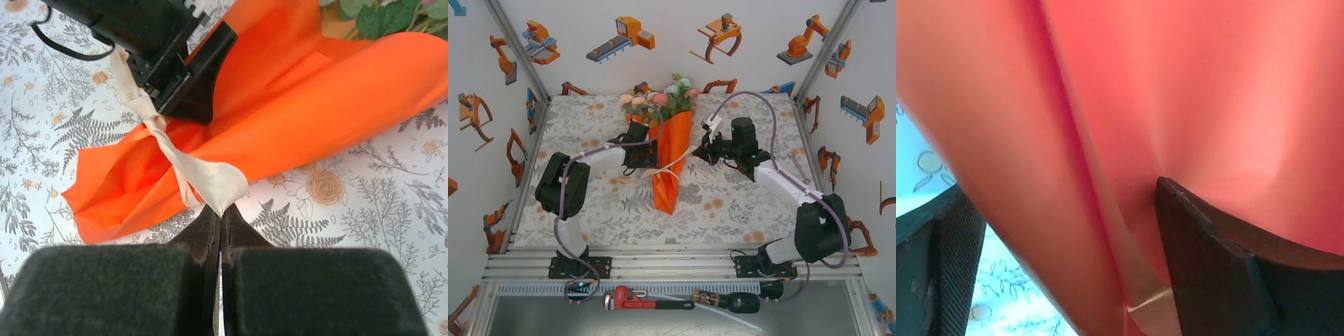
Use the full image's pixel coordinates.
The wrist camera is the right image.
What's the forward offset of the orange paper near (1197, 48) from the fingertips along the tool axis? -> Around 25 millimetres
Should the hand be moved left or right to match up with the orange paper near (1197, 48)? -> Right
